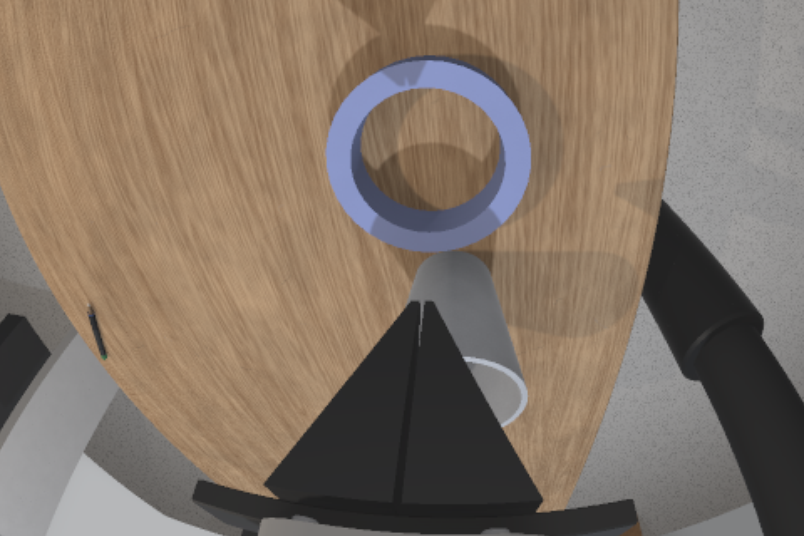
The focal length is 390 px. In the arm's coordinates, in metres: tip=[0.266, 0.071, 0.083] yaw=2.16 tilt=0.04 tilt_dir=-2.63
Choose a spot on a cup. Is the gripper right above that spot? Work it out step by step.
Cup: pixel (474, 325)
Where the gripper would land: (435, 173)
Gap right in the picture ≈ 0.020 m
Gap up in the picture ≈ -0.044 m
Picture right, in the arm's axes = (cos(yaw), sin(yaw)) = (cos(2.16), sin(2.16)) = (-0.556, 0.831)
Picture up, in the arm's axes = (-sin(yaw), cos(yaw)) = (-0.831, -0.556)
Move = gap right × picture right + gap up × picture up = 0.020 × (-0.556, 0.831) + (-0.044) × (-0.831, -0.556) = (0.025, 0.041) m
New position = tip + move = (0.266, 0.071) + (0.025, 0.041) = (0.291, 0.112) m
Distance to move = √(0.025² + 0.041²) = 0.048 m
Lined up (within 0.02 m)? 0.048 ≥ 0.02, so no
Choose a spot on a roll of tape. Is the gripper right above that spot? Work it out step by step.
Roll of tape: pixel (411, 220)
Where the gripper would land: (435, 173)
Gap right in the picture ≈ -0.014 m
Gap up in the picture ≈ -0.022 m
Picture right, in the arm's axes = (cos(yaw), sin(yaw)) = (cos(2.16), sin(2.16)) = (-0.556, 0.831)
Picture up, in the arm's axes = (-sin(yaw), cos(yaw)) = (-0.831, -0.556)
Move = gap right × picture right + gap up × picture up = -0.014 × (-0.556, 0.831) + (-0.022) × (-0.831, -0.556) = (0.026, 0.001) m
New position = tip + move = (0.266, 0.071) + (0.026, 0.001) = (0.292, 0.072) m
Distance to move = √(0.026² + 0.001²) = 0.026 m
Lined up (within 0.02 m)? 0.026 ≥ 0.02, so no
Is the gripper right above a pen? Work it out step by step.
Pen: pixel (97, 332)
Where the gripper would land: (435, 173)
Gap right in the picture ≈ -0.385 m
Gap up in the picture ≈ -0.165 m
Picture right, in the arm's axes = (cos(yaw), sin(yaw)) = (cos(2.16), sin(2.16)) = (-0.556, 0.831)
Picture up, in the arm's axes = (-sin(yaw), cos(yaw)) = (-0.831, -0.556)
Move = gap right × picture right + gap up × picture up = -0.385 × (-0.556, 0.831) + (-0.165) × (-0.831, -0.556) = (0.351, -0.228) m
New position = tip + move = (0.266, 0.071) + (0.351, -0.228) = (0.617, -0.157) m
Distance to move = √(0.351² + (-0.228)²) = 0.419 m
Lined up (within 0.02 m)? 0.419 ≥ 0.02, so no
